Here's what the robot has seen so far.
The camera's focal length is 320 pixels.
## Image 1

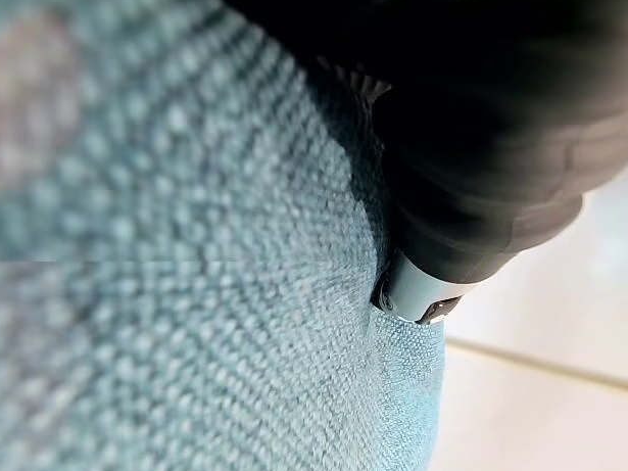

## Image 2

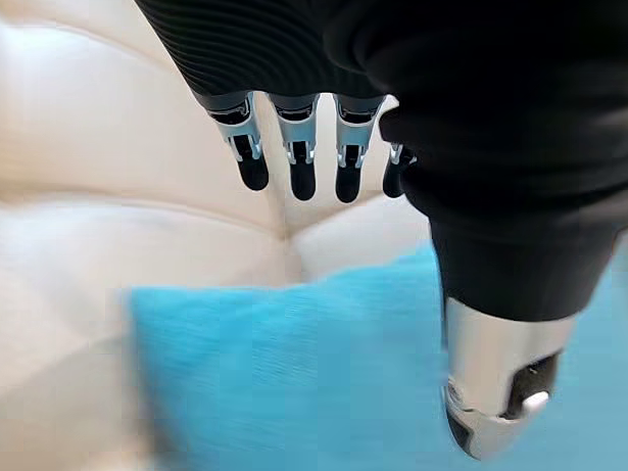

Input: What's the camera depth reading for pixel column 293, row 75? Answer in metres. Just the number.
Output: 0.090
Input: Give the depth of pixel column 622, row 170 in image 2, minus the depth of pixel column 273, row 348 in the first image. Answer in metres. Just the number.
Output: -0.022
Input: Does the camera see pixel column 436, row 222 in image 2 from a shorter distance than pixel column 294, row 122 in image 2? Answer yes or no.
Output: Yes.
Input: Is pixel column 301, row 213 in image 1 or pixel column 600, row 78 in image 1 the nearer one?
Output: pixel column 600, row 78 in image 1
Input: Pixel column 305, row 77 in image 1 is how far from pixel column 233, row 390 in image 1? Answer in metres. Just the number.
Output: 0.061
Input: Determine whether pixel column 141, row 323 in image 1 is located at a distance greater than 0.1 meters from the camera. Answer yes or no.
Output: No.
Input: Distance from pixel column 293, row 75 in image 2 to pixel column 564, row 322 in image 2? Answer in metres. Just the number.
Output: 0.085
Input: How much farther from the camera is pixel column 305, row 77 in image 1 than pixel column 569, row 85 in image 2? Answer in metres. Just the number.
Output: 0.022
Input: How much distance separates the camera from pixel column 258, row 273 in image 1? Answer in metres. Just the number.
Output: 0.061
